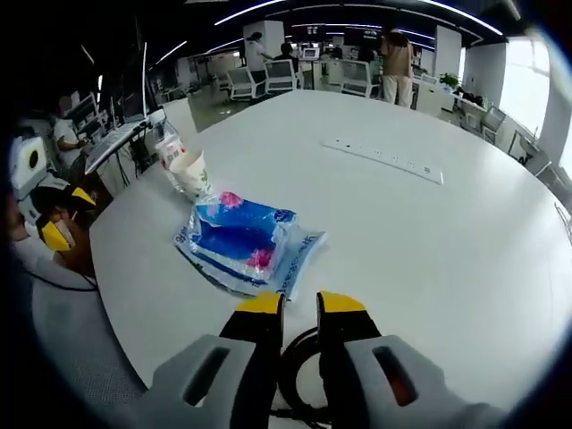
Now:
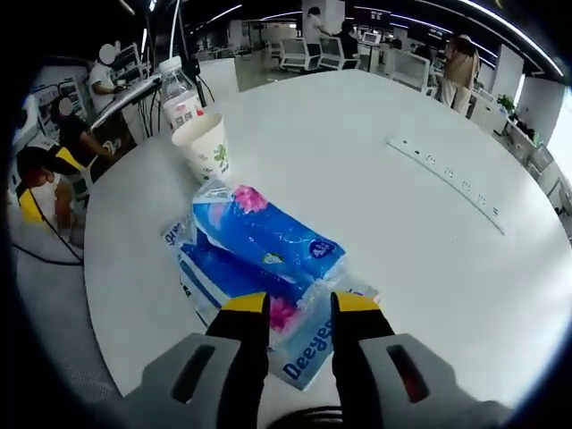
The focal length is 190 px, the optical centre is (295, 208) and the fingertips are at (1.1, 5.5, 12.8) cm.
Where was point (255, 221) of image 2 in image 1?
[238, 211]
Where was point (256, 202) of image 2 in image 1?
[235, 200]
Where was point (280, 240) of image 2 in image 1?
[256, 219]
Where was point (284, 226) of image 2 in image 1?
[257, 210]
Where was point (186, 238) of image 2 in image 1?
[194, 231]
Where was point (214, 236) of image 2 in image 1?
[213, 222]
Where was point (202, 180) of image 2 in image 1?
[194, 198]
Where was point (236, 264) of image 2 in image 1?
[231, 236]
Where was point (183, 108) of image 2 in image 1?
[172, 148]
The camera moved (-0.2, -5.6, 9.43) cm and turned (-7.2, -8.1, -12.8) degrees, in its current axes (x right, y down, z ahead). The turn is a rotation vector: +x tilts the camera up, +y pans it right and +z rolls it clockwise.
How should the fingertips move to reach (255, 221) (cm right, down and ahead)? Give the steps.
Same point in image 1: (238, 211)
Lens distortion: small
Without the rotation = (238, 211) rotated by (7.2, 8.1, 12.8) degrees = (269, 178)
Disparity in y = 178 - 221 = -43 px
Pixels from centre = 178 - 208 = -30 px
Depth = (focal length * move down - pixels from centre * move ahead) / disparity = (190 * (-5.6) - (-30) * 9.43) / (-43) = (-1064 - (-282.9)) / (-43) = -781.1 / (-43) = 18.2 cm
Right of the camera = (x - centre x) * depth / focal length = (255 - 295) * 18.2 / 190 = -3.8 cm
Down from the camera = (y - centre y) * depth / focal length = (221 - 208) * 18.2 / 190 = 1.2 cm
Offset = (right, down, depth) - fingertips = (-3.8, 1.2, 18.2) - (1.1, 5.5, 12.8) = (-4.9, -4.3, 5.4) cm
Between the fingers? no
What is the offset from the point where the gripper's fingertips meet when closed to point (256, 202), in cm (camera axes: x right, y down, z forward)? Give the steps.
Same point in image 1: (235, 200)
Lens distortion: small
Without the rotation = (235, 200) rotated by (7.2, 8.1, 12.8) degrees = (268, 167)
Disparity in y = 167 - 202 = -35 px
Pixels from centre = 167 - 208 = -41 px
Depth = (focal length * move down - pixels from centre * move ahead) / disparity = (190 * (-5.6) - (-41) * 9.43) / (-35) = (-1064 - (-386.63)) / (-35) = -677.37 / (-35) = 19.4 cm
Right of the camera = (x - centre x) * depth / focal length = (256 - 295) * 19.4 / 190 = -4.0 cm
Down from the camera = (y - centre y) * depth / focal length = (202 - 208) * 19.4 / 190 = -0.6 cm
Offset = (right, down, depth) - fingertips = (-4.0, -0.6, 19.4) - (1.1, 5.5, 12.8) = (-5.1, -6.1, 6.6) cm
Between the fingers? no
